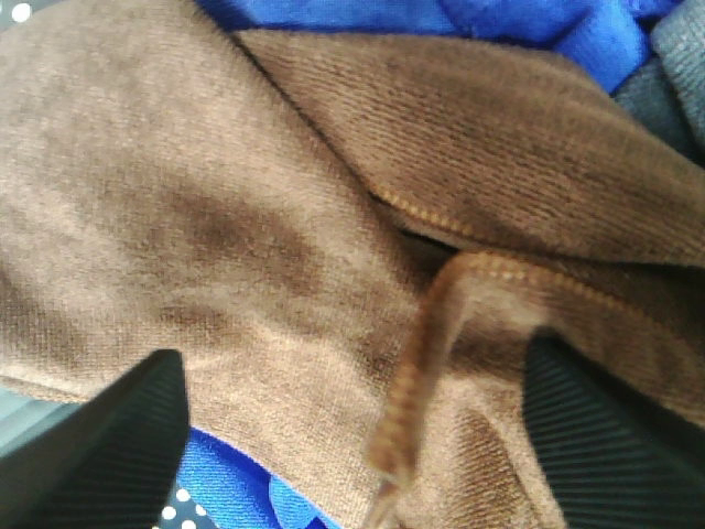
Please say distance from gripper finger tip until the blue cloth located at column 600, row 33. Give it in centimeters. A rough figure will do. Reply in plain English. The distance separating the blue cloth located at column 600, row 33 from the fingertips is 9 cm.
